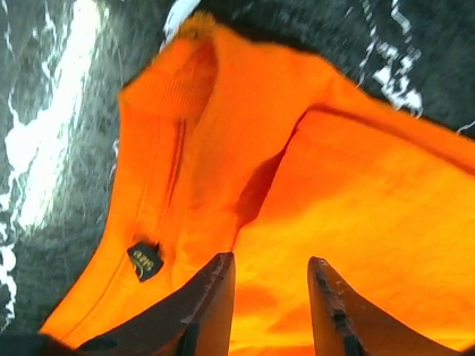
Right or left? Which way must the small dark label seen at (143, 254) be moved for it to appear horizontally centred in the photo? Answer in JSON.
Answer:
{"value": "right"}
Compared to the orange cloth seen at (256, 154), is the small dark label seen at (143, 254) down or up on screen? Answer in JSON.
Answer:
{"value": "down"}
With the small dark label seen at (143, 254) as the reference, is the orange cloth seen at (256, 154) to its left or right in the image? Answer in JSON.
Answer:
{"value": "right"}
